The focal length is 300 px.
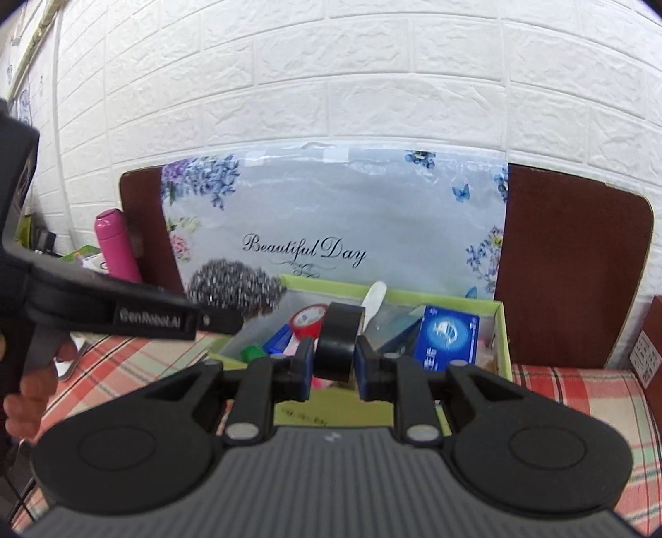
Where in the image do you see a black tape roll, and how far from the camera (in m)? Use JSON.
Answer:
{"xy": [337, 346], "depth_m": 0.133}

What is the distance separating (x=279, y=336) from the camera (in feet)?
1.132

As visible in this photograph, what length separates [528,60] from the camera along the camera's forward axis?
0.221 m

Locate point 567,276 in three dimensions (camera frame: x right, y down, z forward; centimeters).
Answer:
(27.2, 1.0, 27.8)

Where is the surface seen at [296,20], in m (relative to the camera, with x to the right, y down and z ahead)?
(-0.043, -0.302, 0.286)

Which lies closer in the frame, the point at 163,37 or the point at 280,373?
the point at 280,373

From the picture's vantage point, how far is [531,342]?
325 mm

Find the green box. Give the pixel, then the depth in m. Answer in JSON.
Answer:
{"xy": [503, 331], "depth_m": 0.270}

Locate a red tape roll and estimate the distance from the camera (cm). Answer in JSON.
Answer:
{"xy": [308, 321], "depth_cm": 31.6}

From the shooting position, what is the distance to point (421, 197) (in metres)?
0.311

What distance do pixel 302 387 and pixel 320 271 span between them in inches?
11.81

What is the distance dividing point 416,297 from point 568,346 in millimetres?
227

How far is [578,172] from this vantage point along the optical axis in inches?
9.83

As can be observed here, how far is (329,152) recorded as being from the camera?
33.1 cm

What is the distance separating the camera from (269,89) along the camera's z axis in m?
0.338

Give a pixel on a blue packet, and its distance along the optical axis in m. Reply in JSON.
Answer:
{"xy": [445, 337], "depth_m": 0.262}

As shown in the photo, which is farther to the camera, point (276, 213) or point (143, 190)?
point (143, 190)

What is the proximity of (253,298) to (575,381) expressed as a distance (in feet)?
1.282

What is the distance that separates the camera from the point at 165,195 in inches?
17.21

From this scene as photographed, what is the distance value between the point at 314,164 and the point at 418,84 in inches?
5.89

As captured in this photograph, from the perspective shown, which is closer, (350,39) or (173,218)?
(350,39)

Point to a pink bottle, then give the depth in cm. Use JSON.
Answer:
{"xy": [116, 244], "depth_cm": 47.1}
